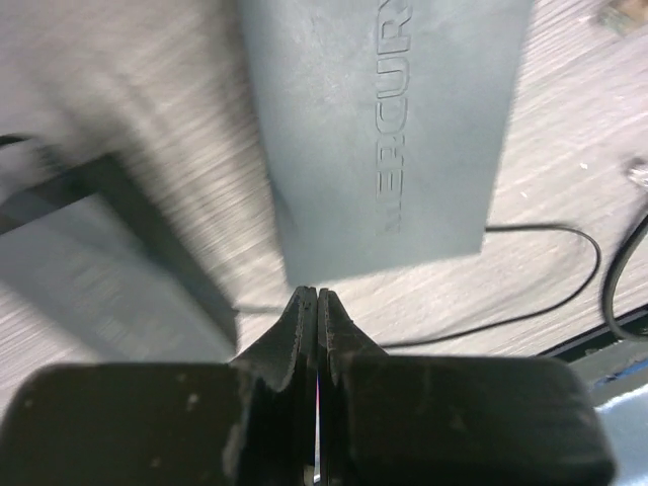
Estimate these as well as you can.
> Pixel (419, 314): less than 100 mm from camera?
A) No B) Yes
A
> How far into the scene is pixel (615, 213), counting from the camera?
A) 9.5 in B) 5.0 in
A
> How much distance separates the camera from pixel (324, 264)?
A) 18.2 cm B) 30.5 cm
A
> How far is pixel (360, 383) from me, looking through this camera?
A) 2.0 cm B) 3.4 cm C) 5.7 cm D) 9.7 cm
B
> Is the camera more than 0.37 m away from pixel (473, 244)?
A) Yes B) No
B
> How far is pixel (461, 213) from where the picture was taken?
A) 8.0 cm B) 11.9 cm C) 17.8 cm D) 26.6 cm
C
